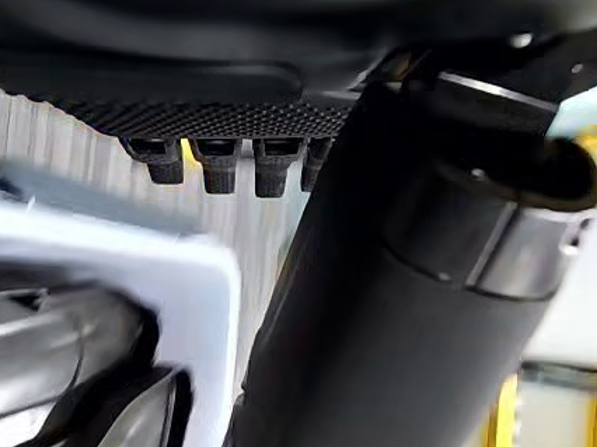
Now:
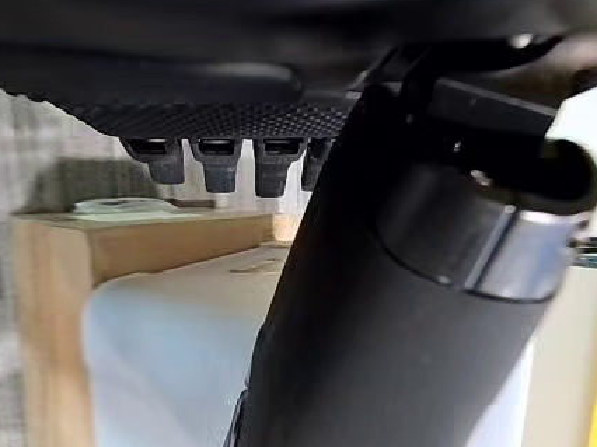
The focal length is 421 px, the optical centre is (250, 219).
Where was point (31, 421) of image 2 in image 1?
out of view
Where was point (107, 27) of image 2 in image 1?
on the gripper
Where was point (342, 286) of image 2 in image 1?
on the gripper
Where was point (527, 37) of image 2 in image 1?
on the gripper
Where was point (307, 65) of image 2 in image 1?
on the gripper
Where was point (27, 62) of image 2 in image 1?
on the gripper
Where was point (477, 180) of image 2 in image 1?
on the gripper
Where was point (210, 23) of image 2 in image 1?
on the gripper
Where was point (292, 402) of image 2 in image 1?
on the gripper
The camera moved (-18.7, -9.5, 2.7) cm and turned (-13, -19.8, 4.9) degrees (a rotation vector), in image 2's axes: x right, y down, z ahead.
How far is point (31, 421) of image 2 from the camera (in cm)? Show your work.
In image 1: out of view, so can't triangulate
Estimated depth ≈ 49.3 cm
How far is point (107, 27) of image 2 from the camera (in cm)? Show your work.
In image 1: it moves with the camera, so can't triangulate
Estimated depth ≈ 5.2 cm
